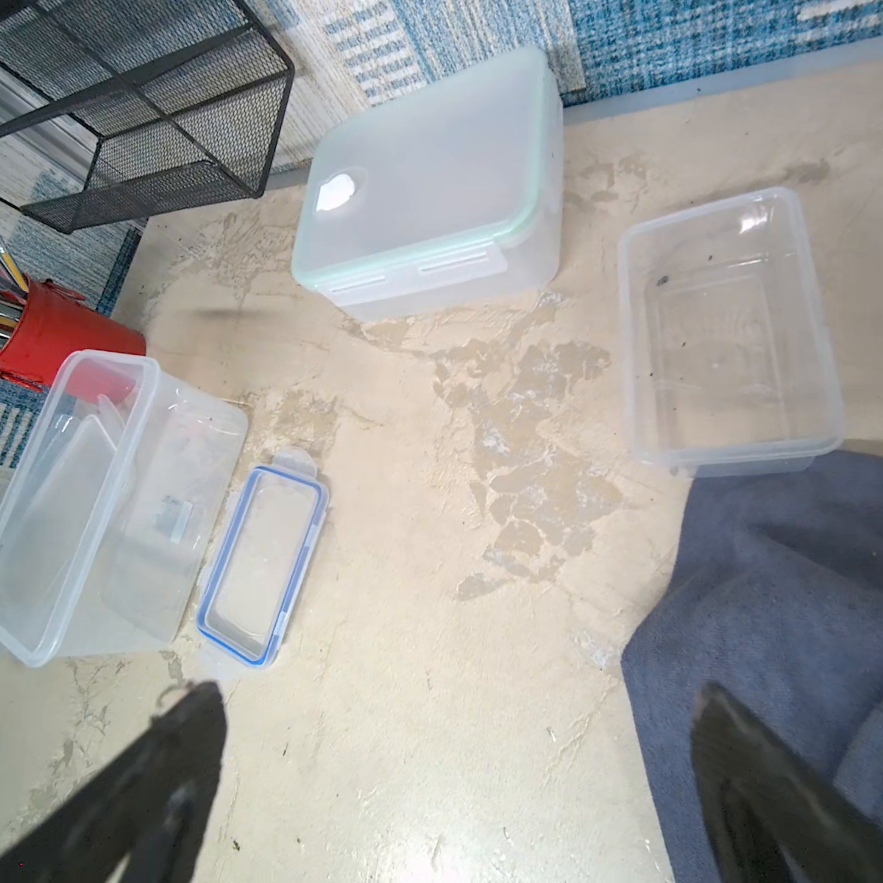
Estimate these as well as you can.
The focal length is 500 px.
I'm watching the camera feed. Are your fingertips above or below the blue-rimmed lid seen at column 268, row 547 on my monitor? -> below
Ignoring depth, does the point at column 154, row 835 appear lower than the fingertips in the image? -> yes
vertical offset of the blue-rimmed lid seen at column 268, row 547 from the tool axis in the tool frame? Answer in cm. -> down: 16.6cm
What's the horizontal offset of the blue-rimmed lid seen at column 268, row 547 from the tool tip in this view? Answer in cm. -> left: 15.7cm
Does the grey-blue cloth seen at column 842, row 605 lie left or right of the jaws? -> right
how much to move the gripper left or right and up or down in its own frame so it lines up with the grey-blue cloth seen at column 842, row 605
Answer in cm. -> right: 13.3cm, down: 3.9cm
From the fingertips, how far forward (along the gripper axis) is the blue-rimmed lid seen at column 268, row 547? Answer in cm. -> approx. 25.9cm
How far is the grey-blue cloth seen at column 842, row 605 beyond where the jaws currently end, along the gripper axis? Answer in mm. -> approx. 69mm
